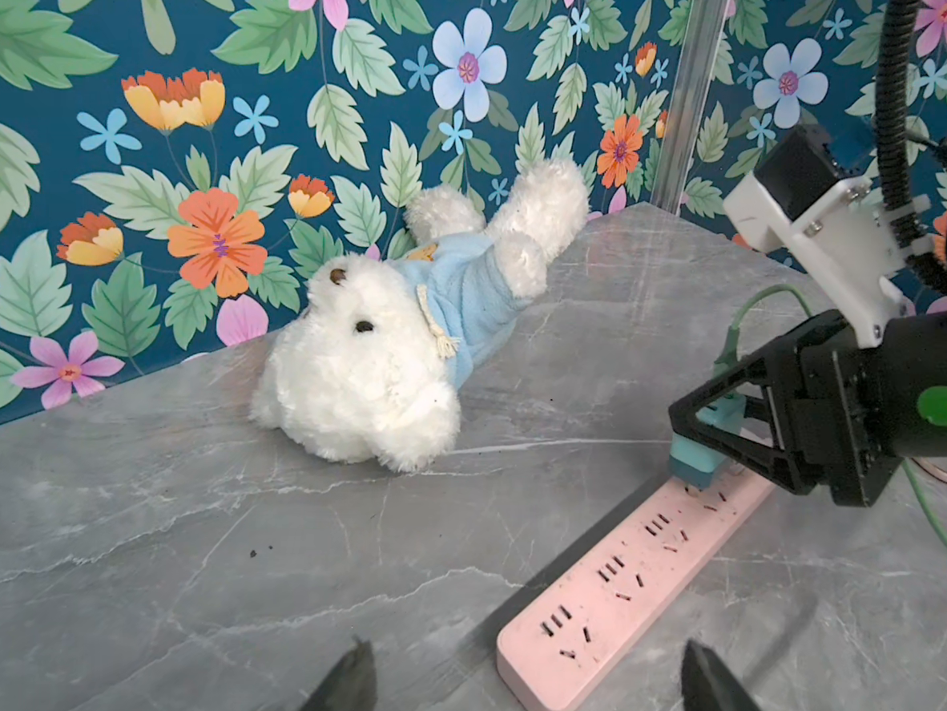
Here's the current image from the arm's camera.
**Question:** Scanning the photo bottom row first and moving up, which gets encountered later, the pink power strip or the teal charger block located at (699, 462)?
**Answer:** The teal charger block.

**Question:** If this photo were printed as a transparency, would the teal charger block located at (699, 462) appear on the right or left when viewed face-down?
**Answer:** Left.

